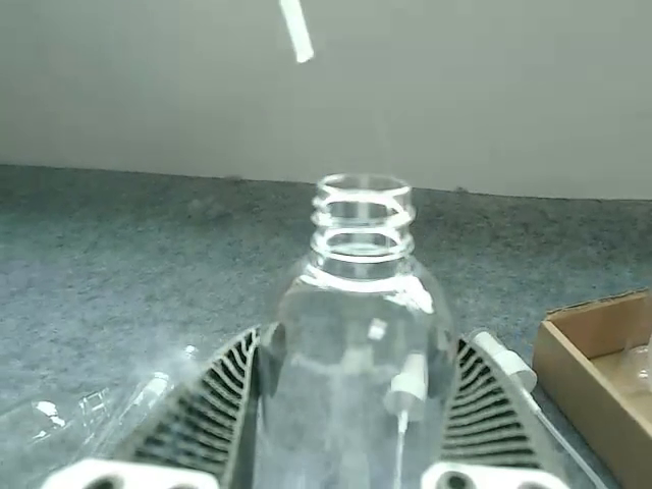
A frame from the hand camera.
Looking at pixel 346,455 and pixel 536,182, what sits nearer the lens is pixel 346,455.
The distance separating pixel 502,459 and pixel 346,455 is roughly 0.028 m.
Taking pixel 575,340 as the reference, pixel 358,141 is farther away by 0.204 m.
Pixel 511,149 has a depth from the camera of 0.425 m.
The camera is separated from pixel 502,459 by 0.079 m.
